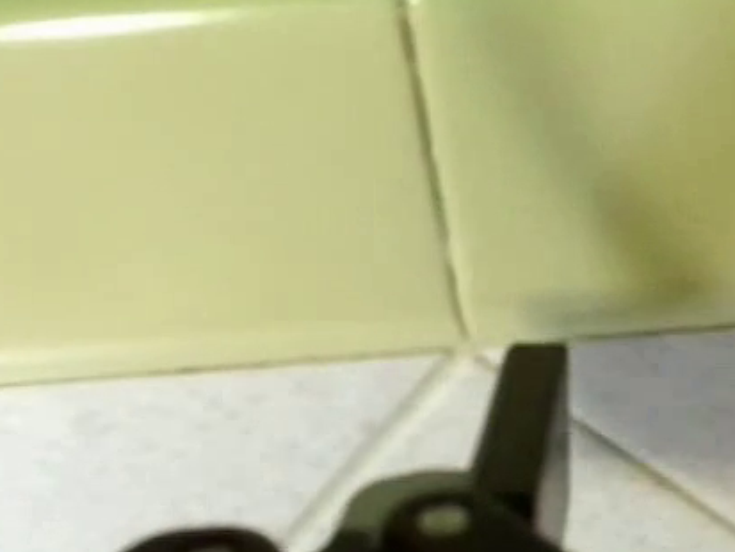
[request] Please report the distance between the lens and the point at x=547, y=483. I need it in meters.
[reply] 0.133 meters
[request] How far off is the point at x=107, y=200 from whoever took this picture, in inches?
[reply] 6.7 inches
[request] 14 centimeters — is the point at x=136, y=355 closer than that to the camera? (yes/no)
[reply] no
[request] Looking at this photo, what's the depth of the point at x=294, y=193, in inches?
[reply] 6.5 inches
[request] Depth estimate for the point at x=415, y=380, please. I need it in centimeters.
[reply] 18.0 centimeters
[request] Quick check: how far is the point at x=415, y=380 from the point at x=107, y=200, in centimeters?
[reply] 4.5 centimeters
